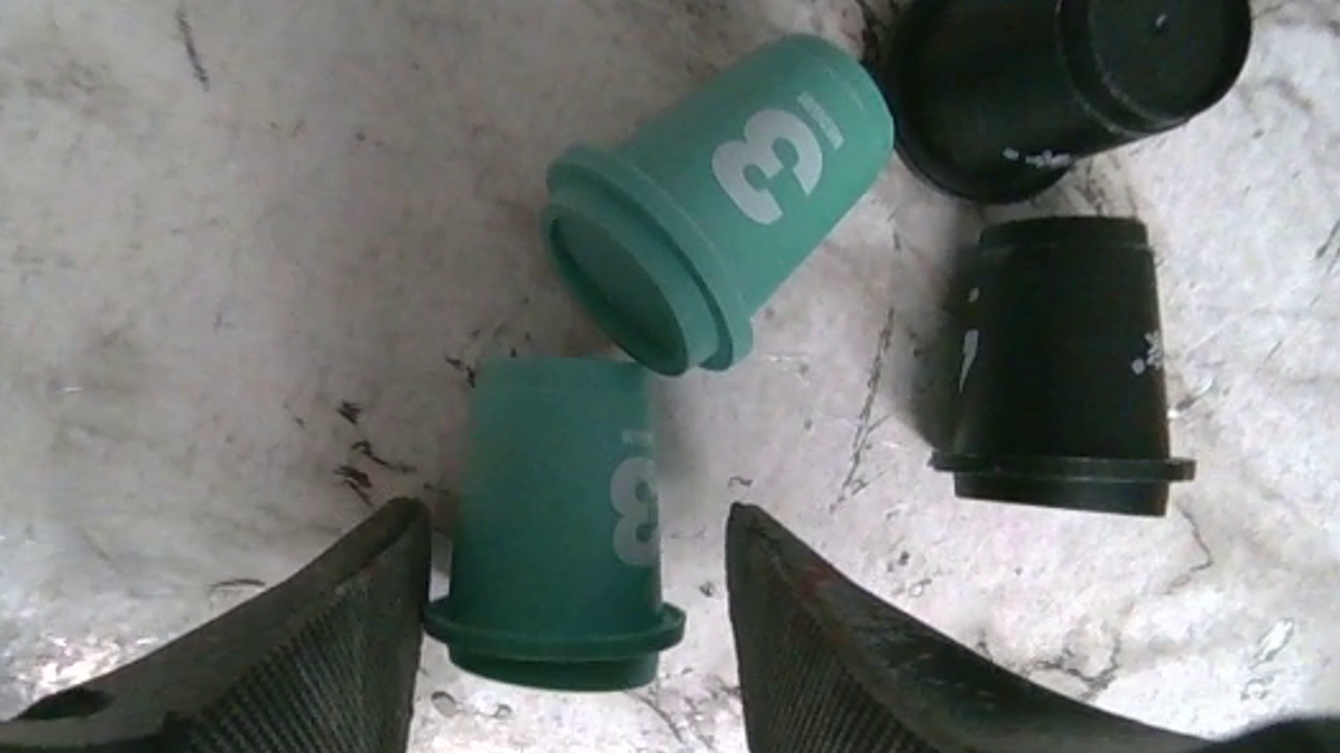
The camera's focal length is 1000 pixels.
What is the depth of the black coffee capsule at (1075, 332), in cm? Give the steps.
Physical size ≈ 4.2 cm
Endpoints: (1059, 507), (1086, 218)
Size in pixels = √((1086 − 1059)² + (507 − 218)²) = 290 px
Distance from the camera = focal length × physical size ÷ size in pixels = 1000 × 4.2 ÷ 290 = 14.5 cm
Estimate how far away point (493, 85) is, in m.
0.146
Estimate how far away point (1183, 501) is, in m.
0.181
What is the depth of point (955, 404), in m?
0.168
